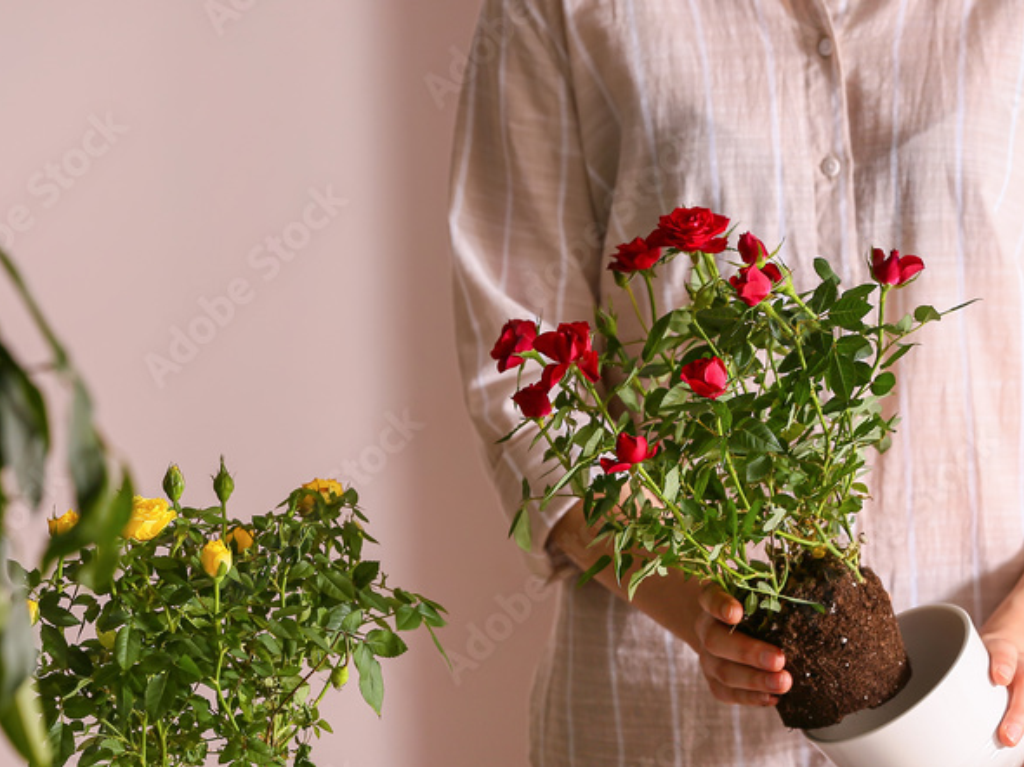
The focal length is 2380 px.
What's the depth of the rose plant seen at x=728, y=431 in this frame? 1.364 m
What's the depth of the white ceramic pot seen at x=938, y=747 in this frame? 1.462 m
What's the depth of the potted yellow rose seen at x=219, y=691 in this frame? 1.392 m
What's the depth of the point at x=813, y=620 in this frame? 1.445 m
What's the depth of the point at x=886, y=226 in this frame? 1.788 m
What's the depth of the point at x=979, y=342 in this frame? 1.805 m
